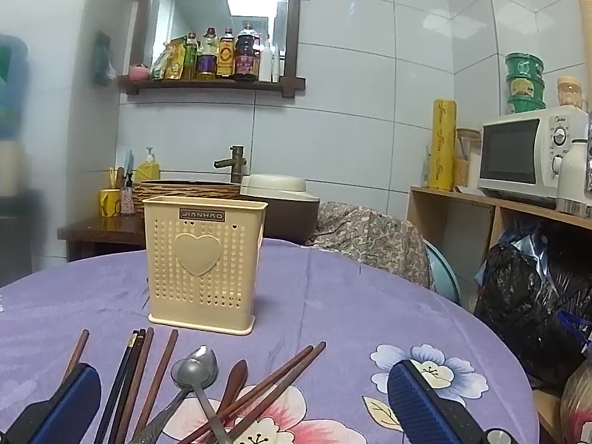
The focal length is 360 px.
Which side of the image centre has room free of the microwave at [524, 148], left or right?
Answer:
left
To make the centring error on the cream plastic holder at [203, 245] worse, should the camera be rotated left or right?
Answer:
right
